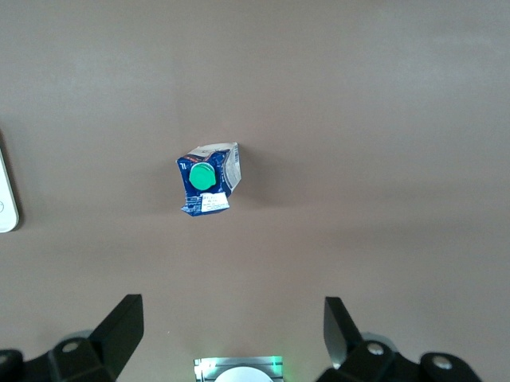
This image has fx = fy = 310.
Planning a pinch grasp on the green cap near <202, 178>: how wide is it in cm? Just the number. 3.3
